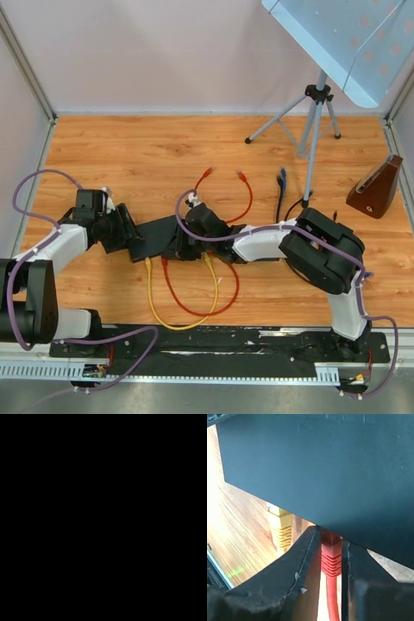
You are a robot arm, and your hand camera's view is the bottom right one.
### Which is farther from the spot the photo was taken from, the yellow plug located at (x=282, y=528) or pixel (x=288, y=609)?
the yellow plug located at (x=282, y=528)

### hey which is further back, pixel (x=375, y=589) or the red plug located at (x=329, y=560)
the red plug located at (x=329, y=560)

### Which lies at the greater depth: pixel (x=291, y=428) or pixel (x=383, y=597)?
pixel (x=291, y=428)

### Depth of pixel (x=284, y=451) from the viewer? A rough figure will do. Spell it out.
one hundred thirty-six millimetres

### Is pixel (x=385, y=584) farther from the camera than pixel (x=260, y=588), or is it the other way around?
pixel (x=260, y=588)

